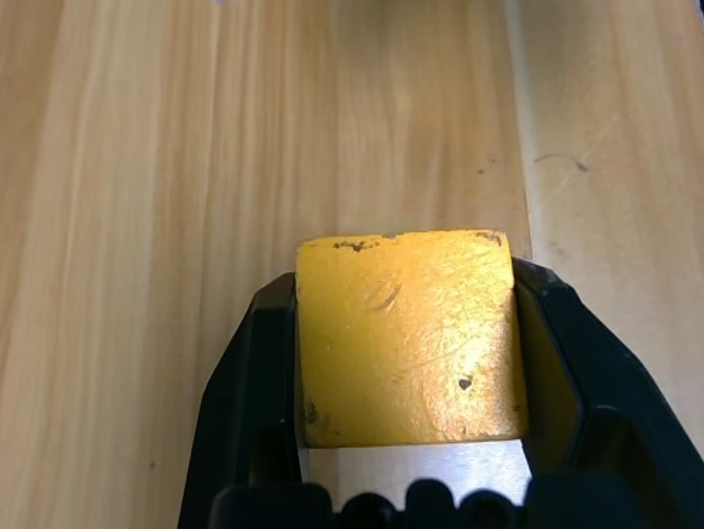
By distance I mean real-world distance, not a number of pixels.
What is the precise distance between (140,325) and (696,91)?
264 mm

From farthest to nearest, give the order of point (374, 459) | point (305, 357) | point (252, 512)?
point (374, 459) → point (305, 357) → point (252, 512)

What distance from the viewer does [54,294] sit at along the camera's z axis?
229 millimetres

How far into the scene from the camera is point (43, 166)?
0.799 ft

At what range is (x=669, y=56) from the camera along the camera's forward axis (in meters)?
0.26

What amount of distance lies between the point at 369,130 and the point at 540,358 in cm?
17.5

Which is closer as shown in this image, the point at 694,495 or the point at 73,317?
the point at 694,495

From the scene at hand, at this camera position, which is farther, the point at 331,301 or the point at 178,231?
the point at 178,231

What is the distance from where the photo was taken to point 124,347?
0.22 m

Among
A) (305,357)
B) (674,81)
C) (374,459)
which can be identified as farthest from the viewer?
(674,81)

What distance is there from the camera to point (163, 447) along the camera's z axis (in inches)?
8.44

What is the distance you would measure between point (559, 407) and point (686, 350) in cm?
17.0

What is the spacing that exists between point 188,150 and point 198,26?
65 millimetres

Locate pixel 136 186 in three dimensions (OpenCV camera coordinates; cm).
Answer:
(-9.5, -3.4, 24.3)

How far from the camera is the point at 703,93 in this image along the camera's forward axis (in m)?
0.26

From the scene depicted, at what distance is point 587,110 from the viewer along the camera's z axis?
0.841 feet

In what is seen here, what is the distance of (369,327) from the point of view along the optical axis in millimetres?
112

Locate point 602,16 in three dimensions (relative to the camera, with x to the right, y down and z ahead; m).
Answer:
(0.118, -0.117, 0.270)

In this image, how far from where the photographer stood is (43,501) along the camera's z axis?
208 mm

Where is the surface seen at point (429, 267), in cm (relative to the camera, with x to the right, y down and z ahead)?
(1.6, 0.1, 11.5)

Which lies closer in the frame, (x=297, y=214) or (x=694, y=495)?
(x=694, y=495)

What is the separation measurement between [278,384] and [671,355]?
19.5 centimetres

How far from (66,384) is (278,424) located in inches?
6.85
